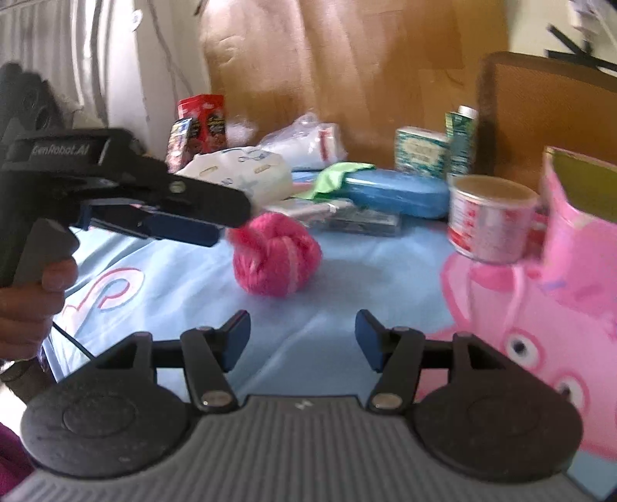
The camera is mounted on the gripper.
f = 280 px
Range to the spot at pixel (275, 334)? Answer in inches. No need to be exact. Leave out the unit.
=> 7
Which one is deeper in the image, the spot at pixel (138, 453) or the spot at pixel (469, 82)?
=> spot at pixel (469, 82)
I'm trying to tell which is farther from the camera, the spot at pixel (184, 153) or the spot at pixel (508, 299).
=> spot at pixel (184, 153)
